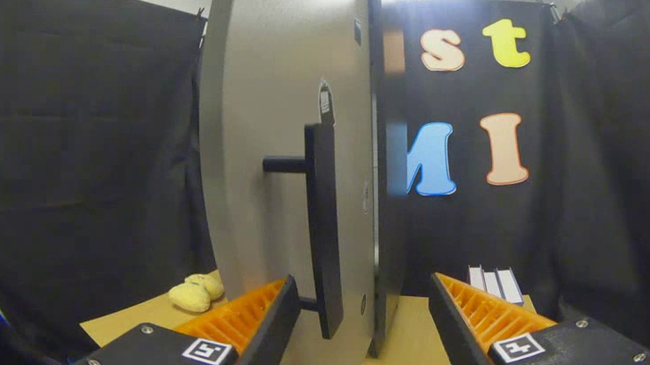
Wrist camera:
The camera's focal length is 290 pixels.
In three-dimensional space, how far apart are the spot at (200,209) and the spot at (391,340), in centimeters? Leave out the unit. 100.1
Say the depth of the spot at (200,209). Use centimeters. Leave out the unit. 124.8
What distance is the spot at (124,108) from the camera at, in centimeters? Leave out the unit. 101.1
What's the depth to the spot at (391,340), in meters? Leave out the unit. 0.617
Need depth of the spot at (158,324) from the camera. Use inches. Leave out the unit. 26.5
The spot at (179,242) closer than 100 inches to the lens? yes
